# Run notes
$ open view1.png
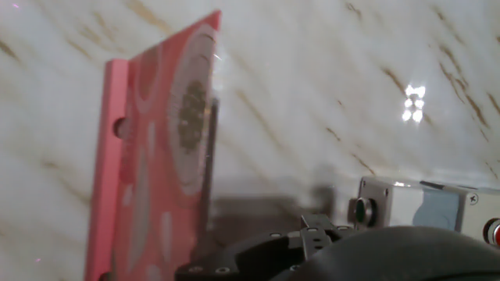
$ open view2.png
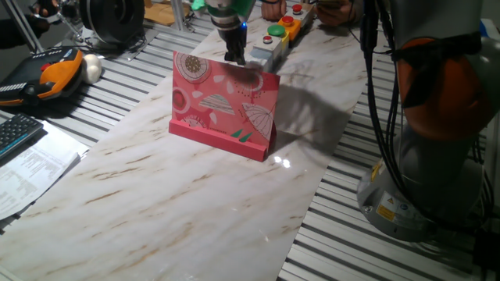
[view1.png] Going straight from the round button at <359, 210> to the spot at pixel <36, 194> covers 34.0 centimetres.
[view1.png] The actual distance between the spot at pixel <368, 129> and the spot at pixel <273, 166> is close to 12.1 centimetres.
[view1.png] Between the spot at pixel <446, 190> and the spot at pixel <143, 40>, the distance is 36.1 centimetres.
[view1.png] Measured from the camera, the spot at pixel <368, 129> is 41.9 centimetres away.
